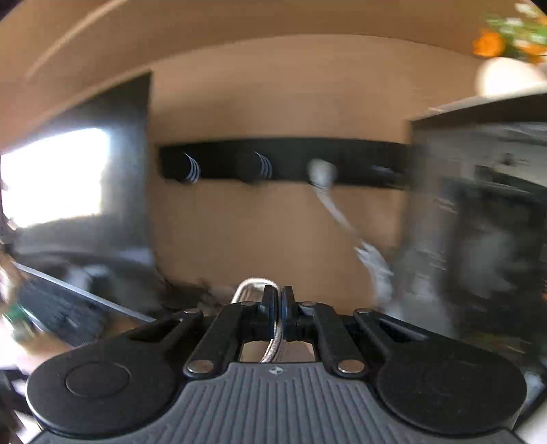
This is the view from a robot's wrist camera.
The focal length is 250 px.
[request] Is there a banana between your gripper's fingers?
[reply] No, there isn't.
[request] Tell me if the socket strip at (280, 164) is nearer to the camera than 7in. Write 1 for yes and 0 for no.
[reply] 0
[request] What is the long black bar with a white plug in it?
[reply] It is a power strip with a white cord plugged into it.
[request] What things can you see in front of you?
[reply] A black power strip, a white plug and cord, a dark screen, a dark panel on the right, and some orange flowers.
